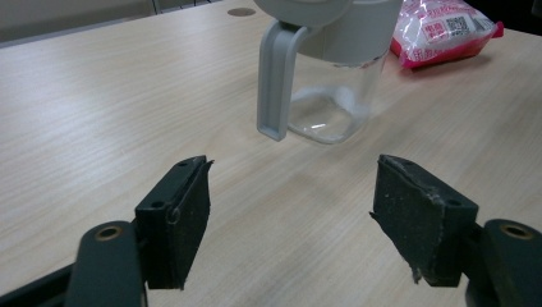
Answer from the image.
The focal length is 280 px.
- camera-to-spot at (459, 292) distance: 12.9 cm.
- distance camera to the spot at (476, 67): 32.9 cm.
- the spot at (192, 14) depth estimate: 46.3 cm.
